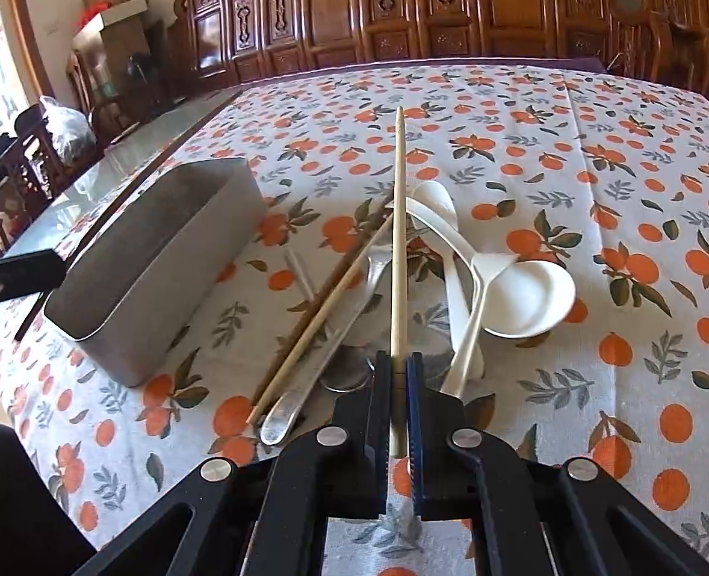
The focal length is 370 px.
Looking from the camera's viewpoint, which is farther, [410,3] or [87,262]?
[410,3]

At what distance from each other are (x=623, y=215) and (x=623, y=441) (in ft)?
0.59

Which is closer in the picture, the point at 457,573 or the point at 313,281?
the point at 457,573

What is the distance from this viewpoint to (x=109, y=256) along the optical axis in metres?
0.29

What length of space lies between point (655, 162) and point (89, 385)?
547 mm

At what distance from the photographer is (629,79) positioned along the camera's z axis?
440 millimetres

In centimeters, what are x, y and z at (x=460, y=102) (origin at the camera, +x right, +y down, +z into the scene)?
(13.5, -24.6, 43.3)

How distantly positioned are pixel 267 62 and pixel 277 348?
160.6 centimetres

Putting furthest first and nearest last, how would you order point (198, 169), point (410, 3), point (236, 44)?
point (236, 44)
point (410, 3)
point (198, 169)

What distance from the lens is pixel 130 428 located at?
0.20m

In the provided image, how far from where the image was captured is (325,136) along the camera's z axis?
43.4 centimetres

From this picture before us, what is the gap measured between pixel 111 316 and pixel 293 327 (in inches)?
4.62

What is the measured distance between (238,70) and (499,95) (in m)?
1.50

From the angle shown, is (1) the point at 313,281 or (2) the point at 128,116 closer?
(1) the point at 313,281

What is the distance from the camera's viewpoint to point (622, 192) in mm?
243

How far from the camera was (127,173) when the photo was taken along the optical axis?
58.0 cm

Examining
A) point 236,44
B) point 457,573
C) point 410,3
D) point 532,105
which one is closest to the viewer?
point 457,573

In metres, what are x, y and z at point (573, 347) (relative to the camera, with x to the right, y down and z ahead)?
(0.114, 0.033, 0.169)

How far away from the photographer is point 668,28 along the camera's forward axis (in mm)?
379

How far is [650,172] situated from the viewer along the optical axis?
253mm

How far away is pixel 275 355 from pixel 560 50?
127.8 cm

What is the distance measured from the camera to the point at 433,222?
23.1 centimetres

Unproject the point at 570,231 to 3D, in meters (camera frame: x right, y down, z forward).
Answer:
(0.151, -0.039, 0.227)
